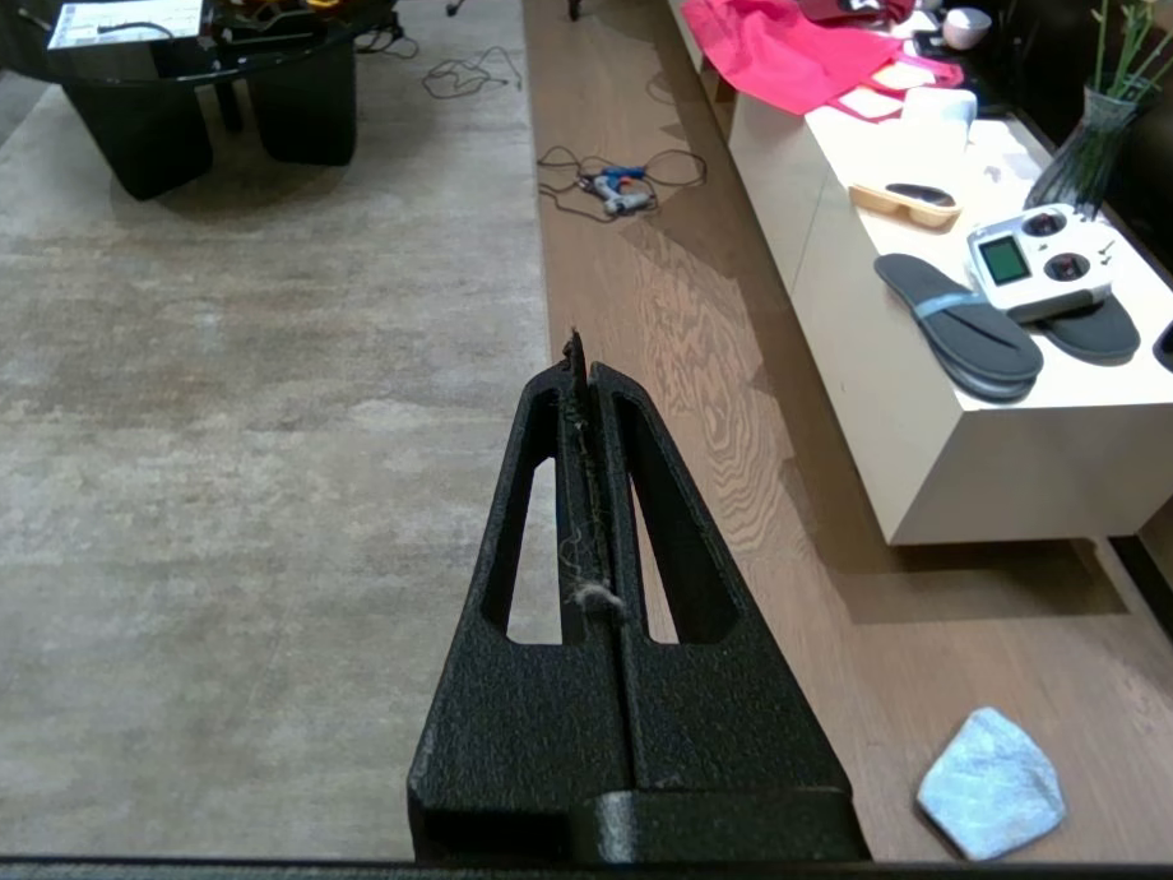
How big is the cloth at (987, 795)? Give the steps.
Actual size ≈ 16.8 cm
Endpoints: (945, 838), (1038, 745)
Apparent size = sqrt((1038 - 945)^2 + (838 - 745)^2) = 132 px
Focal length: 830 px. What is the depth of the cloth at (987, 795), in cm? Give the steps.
Depth = focal length * actual size / apparent size = 830 * 16.8 / 132 = 105.6 cm
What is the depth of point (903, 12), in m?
1.666
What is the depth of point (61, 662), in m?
1.193
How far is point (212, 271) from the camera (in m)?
1.786
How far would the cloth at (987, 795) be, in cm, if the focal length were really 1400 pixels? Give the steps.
Depth = focal length * actual size / apparent size = 1400 * 16.8 / 132 = 178.2 cm
